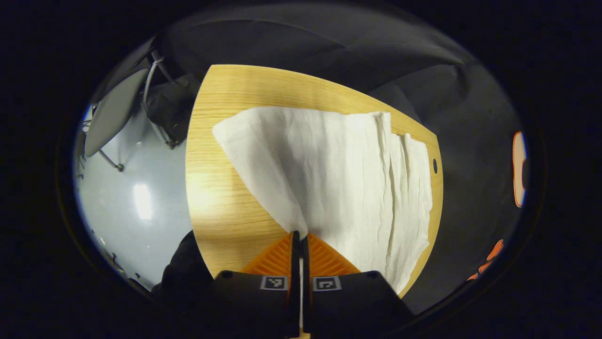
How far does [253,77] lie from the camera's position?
0.470 feet

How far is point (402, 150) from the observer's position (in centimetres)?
25.0

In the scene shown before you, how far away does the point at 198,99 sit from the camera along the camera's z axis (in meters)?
0.116

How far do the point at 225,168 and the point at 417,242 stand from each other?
496 millimetres

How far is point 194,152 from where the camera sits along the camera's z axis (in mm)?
116

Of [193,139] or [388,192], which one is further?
[388,192]

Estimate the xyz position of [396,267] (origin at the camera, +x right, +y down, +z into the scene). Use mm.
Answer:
(226, 255, 234)

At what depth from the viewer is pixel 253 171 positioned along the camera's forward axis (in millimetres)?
136

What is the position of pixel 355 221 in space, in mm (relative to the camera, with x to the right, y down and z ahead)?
(73, 76, 184)

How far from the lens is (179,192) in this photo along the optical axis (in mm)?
644

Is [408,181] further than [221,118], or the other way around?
[408,181]

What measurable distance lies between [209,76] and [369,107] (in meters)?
0.254

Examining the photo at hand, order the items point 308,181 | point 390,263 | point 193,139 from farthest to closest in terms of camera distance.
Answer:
1. point 390,263
2. point 308,181
3. point 193,139

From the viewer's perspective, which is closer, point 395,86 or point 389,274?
point 389,274

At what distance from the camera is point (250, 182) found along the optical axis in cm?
13.6

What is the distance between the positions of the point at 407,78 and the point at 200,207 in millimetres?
793

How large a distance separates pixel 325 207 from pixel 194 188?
0.462 feet

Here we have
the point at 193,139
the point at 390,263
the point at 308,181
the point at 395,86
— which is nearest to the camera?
the point at 193,139

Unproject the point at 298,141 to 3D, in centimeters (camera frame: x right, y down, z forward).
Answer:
(-0.3, -3.8, 16.1)

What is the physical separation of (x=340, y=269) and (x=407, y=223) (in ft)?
0.926

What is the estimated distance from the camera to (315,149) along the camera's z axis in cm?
16.7

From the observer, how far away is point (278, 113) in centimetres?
14.9

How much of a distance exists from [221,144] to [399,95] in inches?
28.28
